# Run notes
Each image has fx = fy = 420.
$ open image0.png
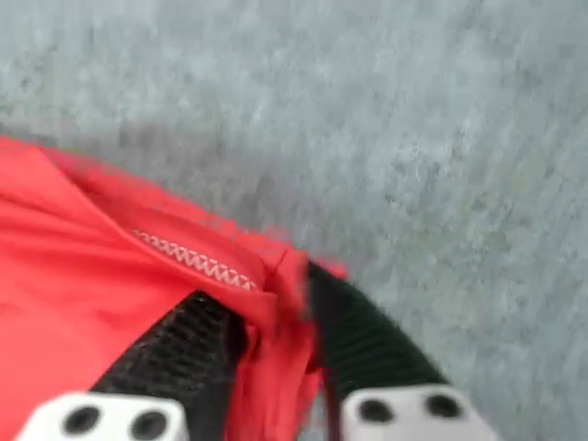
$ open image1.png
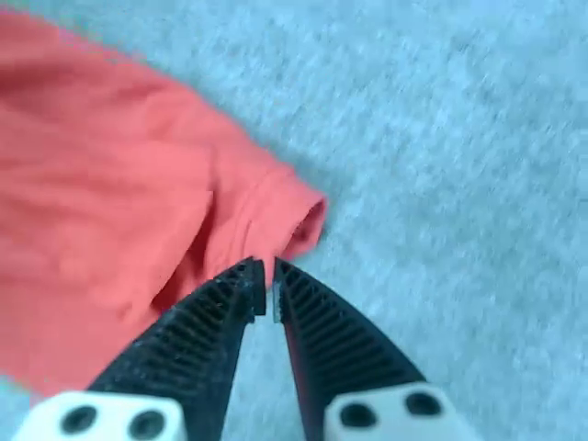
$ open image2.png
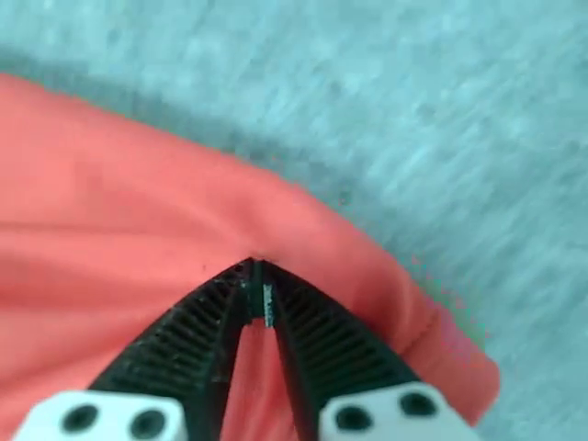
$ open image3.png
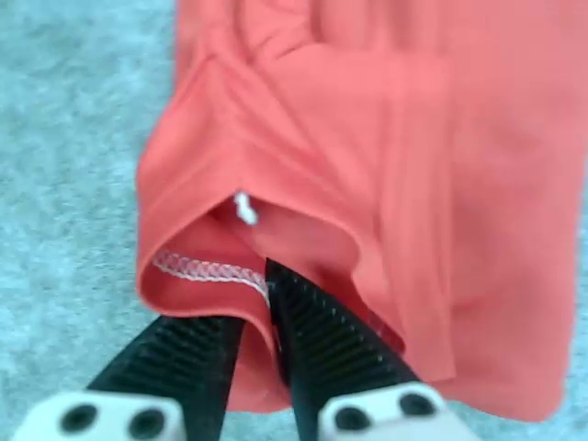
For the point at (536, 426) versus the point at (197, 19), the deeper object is the point at (536, 426).
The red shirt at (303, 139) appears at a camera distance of five inches.
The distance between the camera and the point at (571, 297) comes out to six inches.
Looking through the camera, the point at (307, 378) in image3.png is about three inches away.
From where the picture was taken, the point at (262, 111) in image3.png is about five inches away.
